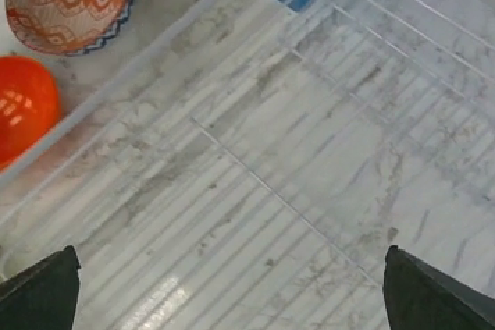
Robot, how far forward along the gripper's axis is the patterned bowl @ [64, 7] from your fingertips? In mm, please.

roughly 359mm

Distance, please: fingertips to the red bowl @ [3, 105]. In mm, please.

roughly 424mm

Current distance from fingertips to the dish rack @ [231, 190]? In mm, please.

roughly 325mm

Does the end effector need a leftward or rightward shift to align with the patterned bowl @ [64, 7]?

left

